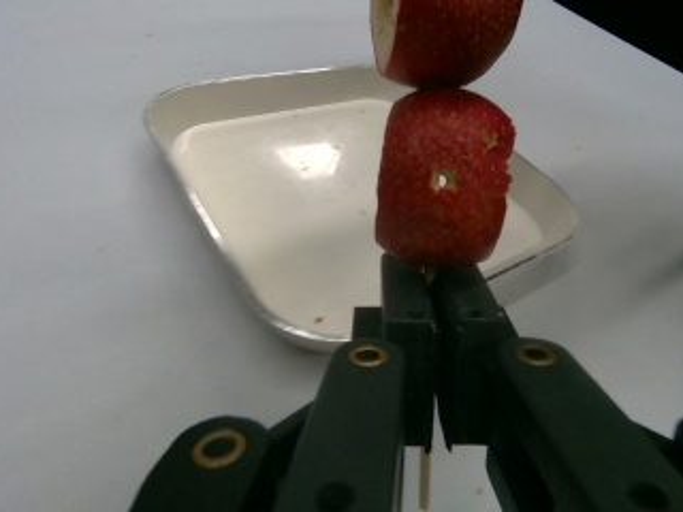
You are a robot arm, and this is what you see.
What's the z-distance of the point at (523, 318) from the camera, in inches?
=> about 6.8 in
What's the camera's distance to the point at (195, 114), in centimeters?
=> about 21.7 cm
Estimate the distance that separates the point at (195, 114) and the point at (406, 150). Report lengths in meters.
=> about 0.165 m
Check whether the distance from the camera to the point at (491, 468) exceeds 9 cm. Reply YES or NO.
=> NO
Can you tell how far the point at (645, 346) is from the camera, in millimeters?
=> about 173 mm
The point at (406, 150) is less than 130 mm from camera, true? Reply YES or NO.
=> YES
